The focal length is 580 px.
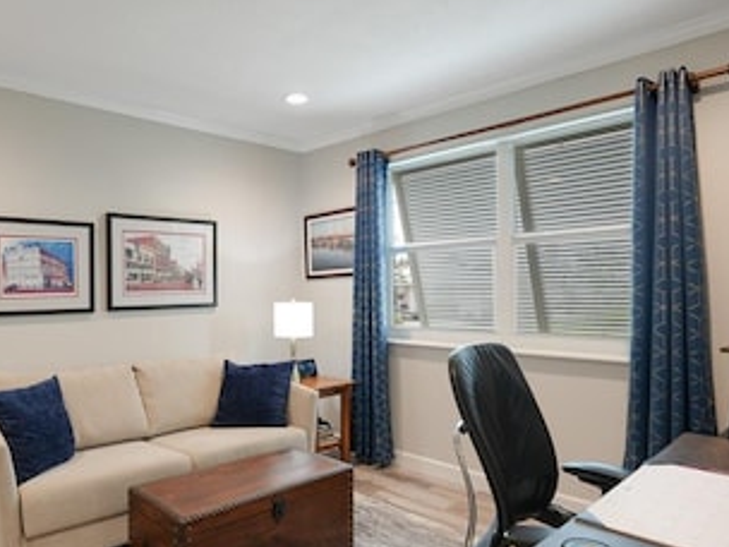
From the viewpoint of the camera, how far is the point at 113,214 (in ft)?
12.0

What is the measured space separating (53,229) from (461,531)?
2.92m

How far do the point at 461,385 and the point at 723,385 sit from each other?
1924 millimetres

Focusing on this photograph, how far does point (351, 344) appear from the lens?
175 inches

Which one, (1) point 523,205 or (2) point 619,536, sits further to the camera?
(1) point 523,205

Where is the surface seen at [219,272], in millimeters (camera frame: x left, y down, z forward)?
(1138, 0, 4291)

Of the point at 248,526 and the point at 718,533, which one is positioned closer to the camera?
the point at 718,533

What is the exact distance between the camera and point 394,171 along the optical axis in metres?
4.31

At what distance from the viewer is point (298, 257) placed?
4.87m

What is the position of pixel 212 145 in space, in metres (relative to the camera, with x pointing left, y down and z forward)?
(1.19, -0.96, 4.29)

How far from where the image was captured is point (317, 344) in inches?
187

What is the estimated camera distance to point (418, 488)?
3.74 m

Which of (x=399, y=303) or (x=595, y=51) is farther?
(x=399, y=303)

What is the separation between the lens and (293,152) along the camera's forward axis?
16.1ft

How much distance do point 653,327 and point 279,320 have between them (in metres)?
2.34

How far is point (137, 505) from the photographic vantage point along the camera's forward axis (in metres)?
2.26

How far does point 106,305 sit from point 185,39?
175 cm

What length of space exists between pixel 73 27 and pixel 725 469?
10.2ft

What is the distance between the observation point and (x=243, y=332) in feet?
14.5

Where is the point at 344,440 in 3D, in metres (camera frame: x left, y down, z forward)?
(0.18, 1.20, 4.09)

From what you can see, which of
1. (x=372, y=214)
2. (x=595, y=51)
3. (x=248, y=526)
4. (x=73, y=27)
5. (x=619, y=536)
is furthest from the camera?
(x=372, y=214)

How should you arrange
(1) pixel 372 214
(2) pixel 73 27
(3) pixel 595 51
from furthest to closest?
(1) pixel 372 214 > (3) pixel 595 51 > (2) pixel 73 27

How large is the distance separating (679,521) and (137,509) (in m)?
1.92
